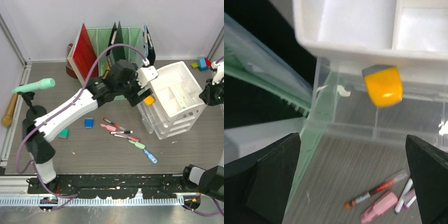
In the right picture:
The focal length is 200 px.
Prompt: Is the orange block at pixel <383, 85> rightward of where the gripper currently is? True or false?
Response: true

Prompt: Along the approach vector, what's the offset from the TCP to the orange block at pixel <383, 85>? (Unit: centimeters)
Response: 10.0 cm

